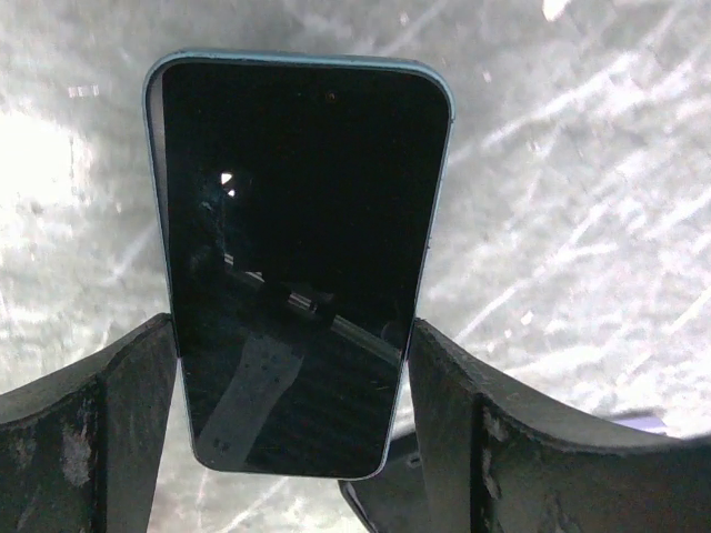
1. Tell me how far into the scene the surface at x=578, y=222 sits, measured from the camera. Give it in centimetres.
19.9 cm
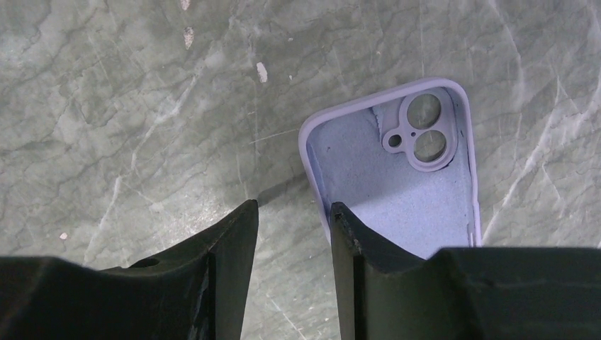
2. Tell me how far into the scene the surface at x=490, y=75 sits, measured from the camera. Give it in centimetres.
13.9 cm
